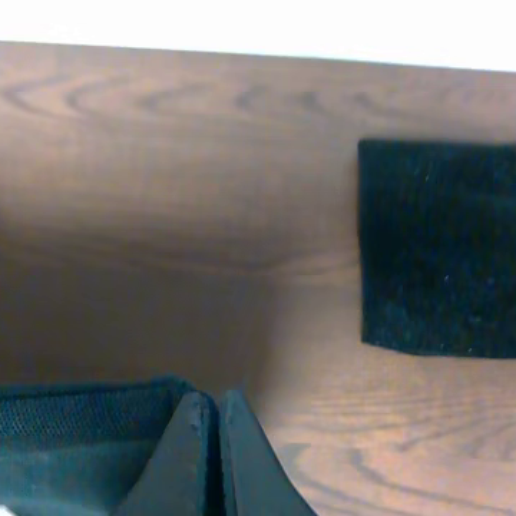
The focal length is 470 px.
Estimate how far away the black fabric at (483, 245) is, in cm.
55.2
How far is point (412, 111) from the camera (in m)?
0.645
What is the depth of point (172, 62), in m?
0.679
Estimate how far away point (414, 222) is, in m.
0.526
